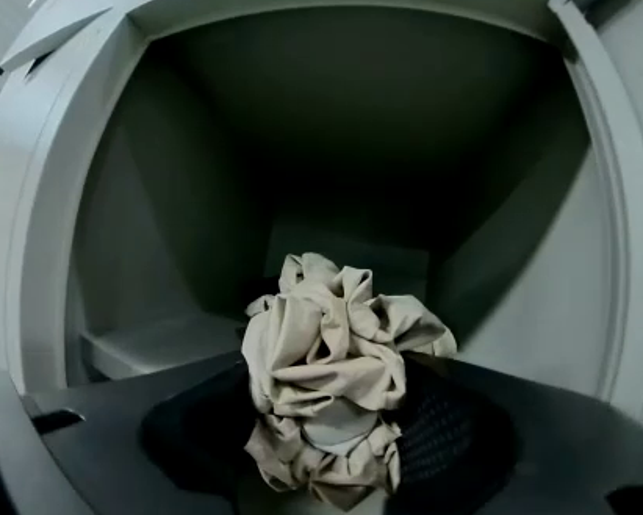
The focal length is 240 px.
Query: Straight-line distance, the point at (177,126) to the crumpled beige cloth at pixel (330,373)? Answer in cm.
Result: Somewhere around 23.3 cm.
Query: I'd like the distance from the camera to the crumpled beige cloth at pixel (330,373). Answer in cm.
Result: Roughly 8.2 cm from the viewpoint.
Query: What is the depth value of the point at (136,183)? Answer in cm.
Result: That's 15.7 cm.
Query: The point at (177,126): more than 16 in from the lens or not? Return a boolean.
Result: false
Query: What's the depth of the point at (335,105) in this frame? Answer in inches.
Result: It's roughly 7.0 in from the lens.
